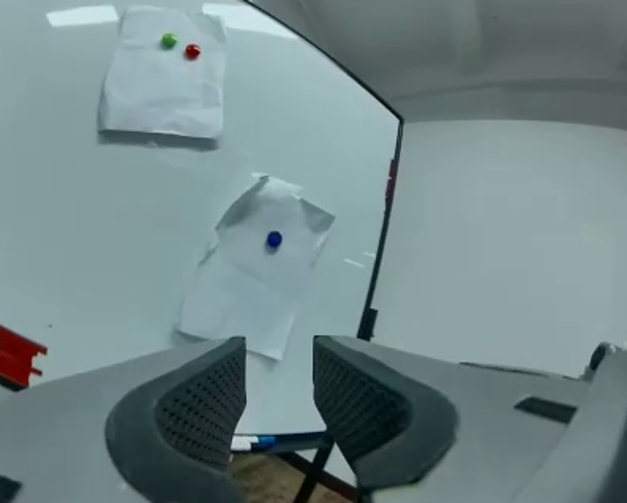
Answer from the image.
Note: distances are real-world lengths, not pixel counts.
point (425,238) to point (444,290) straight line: 0.31 metres.
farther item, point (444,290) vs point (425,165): Point (425,165).
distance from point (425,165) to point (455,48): 1.11 metres.
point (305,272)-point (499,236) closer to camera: Point (305,272).
